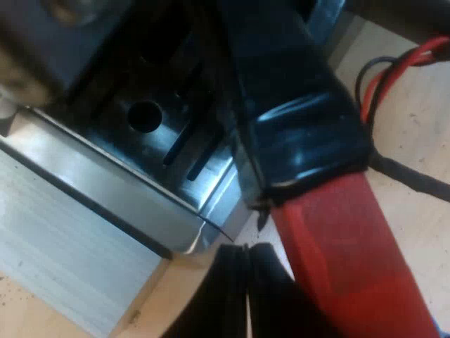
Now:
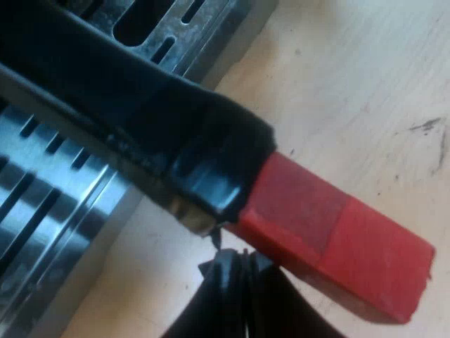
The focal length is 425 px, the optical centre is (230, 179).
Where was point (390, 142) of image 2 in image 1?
out of view
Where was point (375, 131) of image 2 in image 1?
out of view
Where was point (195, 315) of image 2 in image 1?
on the gripper
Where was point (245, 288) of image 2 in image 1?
on the gripper
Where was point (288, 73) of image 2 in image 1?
out of view
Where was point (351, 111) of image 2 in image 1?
out of view
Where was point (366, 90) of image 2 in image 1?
out of view
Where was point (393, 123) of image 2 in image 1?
out of view
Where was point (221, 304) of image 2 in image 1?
on the gripper
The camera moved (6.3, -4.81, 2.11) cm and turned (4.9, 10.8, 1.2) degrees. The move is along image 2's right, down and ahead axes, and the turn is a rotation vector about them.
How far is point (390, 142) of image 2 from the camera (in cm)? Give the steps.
Same point in image 1: out of view, so can't triangulate
Depth ≈ 34.7 cm
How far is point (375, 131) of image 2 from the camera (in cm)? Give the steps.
Same point in image 1: out of view, so can't triangulate
Depth ≈ 34.7 cm
